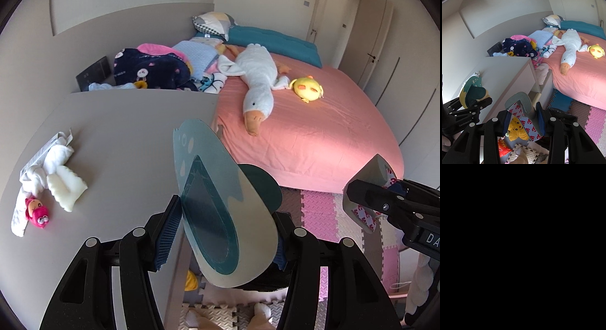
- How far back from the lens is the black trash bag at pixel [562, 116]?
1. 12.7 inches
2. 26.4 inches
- 2
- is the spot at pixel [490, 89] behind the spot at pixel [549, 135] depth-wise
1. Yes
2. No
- 1
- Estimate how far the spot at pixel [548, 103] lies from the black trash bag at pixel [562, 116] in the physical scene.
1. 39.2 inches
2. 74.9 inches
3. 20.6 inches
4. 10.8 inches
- 4
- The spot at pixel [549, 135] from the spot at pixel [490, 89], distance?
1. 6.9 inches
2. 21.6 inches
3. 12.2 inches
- 3
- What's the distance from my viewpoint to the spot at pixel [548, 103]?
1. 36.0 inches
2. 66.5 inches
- 1
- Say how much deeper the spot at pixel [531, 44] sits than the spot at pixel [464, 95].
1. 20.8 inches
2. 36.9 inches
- 1
